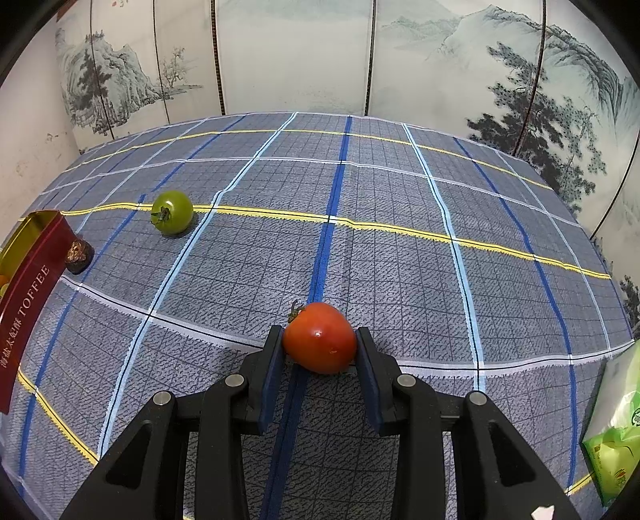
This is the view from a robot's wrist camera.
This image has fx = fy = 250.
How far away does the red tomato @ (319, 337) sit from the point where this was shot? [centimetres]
9.9 centimeters
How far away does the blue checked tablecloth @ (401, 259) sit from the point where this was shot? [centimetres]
16.5 centimeters
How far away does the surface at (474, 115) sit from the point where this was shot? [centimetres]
50.6 centimeters
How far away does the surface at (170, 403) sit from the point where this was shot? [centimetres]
6.1 centimeters
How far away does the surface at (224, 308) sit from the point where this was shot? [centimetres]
13.9 centimeters
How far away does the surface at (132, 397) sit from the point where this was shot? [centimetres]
9.8 centimeters
